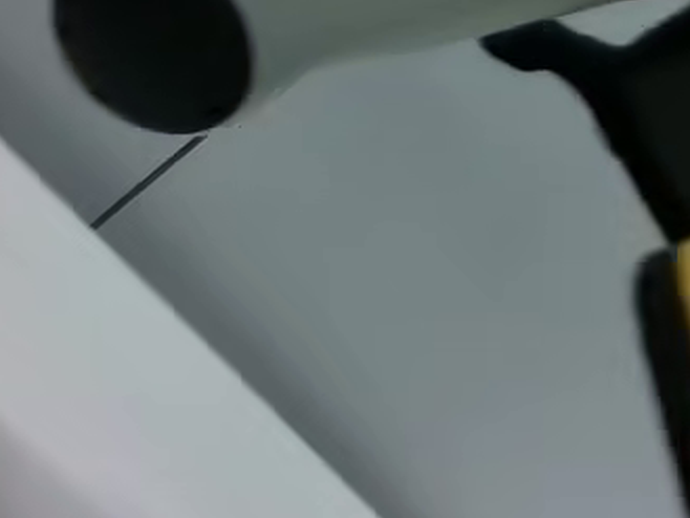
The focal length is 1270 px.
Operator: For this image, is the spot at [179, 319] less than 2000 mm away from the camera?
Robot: Yes
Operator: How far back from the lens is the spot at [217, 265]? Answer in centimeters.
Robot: The camera is 70.3 cm from the spot at [217, 265].
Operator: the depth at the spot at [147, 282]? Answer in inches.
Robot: The spot at [147, 282] sits about 27.9 in away.
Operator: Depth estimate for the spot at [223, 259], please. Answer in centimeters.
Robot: 70.2 cm, roughly.
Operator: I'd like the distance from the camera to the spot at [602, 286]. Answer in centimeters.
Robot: I'd say 69.8 cm.
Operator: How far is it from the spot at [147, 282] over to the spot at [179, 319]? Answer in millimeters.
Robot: Close to 33 mm.
